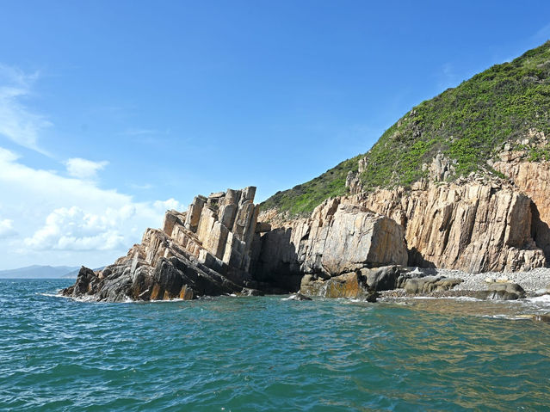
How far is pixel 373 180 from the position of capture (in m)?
72.5

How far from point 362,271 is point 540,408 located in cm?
3105

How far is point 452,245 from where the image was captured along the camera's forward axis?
145ft

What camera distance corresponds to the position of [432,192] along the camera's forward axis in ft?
162

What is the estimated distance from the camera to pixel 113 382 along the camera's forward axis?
14.1 m

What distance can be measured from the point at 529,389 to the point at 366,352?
6.51 m

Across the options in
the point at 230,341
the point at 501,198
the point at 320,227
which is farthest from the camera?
the point at 320,227

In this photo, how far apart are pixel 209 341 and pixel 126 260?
31.4 m

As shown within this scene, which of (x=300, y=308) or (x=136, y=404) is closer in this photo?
(x=136, y=404)

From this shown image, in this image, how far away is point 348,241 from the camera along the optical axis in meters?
44.6

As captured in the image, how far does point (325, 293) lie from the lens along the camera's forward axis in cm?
4143

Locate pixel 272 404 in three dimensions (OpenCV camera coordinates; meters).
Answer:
(-0.08, 6.13, 11.99)

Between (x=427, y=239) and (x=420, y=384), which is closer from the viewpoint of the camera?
(x=420, y=384)

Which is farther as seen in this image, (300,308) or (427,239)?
(427,239)

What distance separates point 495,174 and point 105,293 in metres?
48.8

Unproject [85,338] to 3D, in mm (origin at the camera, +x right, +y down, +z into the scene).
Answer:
(-10486, 7345, 21557)

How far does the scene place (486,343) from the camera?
18.1 metres

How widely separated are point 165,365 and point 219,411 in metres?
5.39

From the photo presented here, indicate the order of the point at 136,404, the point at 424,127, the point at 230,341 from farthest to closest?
1. the point at 424,127
2. the point at 230,341
3. the point at 136,404

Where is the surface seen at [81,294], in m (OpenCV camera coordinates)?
(-22.43, 10.28, 45.09)

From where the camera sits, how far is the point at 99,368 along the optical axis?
620 inches

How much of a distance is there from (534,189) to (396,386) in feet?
137

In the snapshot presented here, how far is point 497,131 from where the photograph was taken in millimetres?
58403
